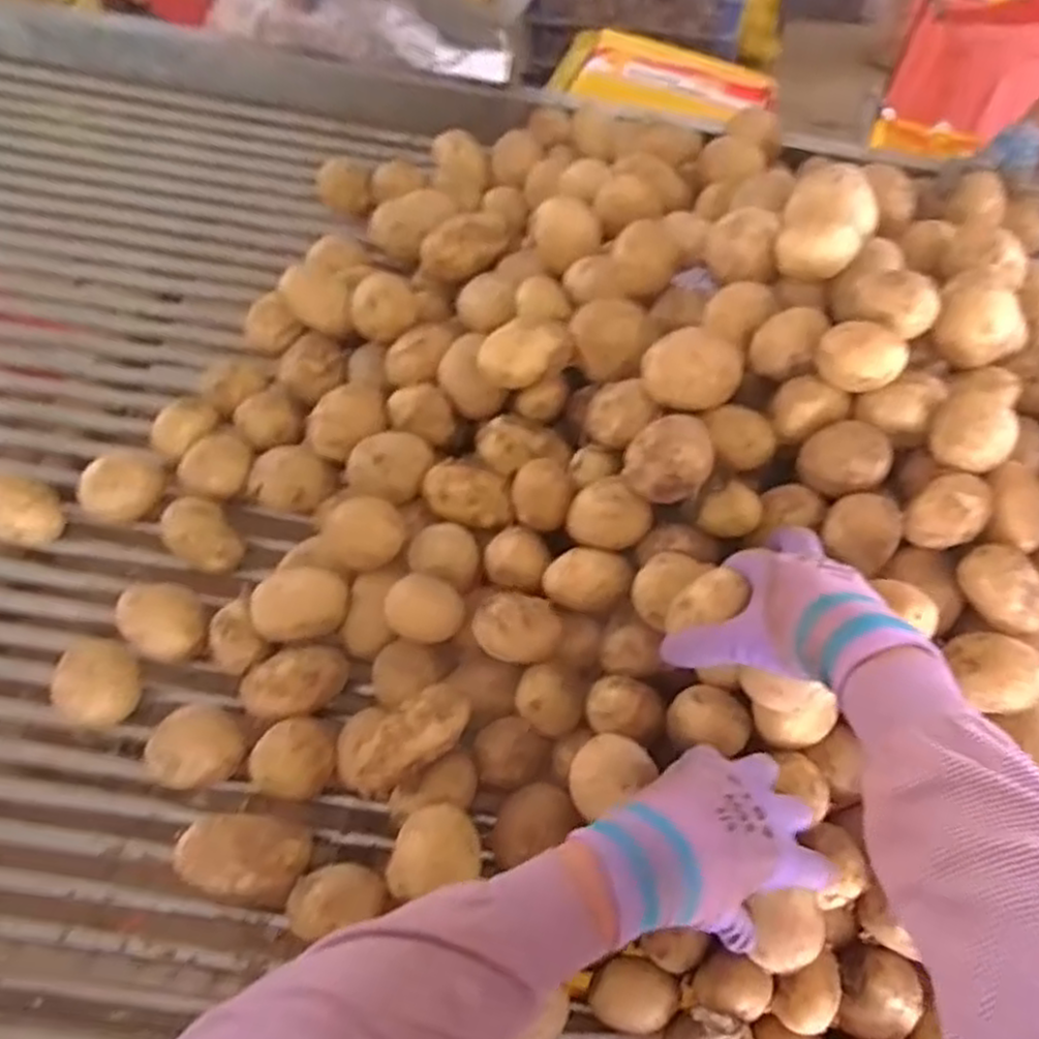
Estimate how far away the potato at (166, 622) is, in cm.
57.4
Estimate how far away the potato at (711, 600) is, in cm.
49.1
